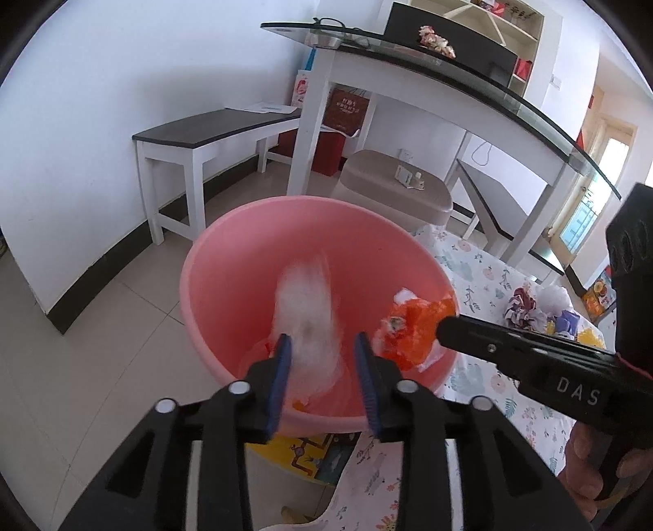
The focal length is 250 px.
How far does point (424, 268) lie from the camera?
23.4 centimetres

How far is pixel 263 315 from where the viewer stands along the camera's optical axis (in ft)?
1.007

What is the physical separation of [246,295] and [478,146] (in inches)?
63.69

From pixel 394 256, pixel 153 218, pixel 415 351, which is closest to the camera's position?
pixel 415 351

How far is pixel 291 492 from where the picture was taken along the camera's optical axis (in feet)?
1.383

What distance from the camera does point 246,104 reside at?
1.022 m

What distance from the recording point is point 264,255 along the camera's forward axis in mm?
262

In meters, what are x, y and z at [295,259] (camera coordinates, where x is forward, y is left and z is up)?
(0.280, 0.033, 0.021)

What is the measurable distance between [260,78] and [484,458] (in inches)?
58.98

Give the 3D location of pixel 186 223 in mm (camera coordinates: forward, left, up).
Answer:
(973, 612, 238)

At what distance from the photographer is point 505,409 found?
0.170m

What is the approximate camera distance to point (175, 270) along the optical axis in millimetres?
784

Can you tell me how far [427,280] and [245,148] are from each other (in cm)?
139.1

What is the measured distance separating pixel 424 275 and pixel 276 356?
0.179 metres

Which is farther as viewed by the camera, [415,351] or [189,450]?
[415,351]

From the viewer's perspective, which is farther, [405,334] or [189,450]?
[405,334]

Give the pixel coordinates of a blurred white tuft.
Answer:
(304, 311)

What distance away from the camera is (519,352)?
8.4cm
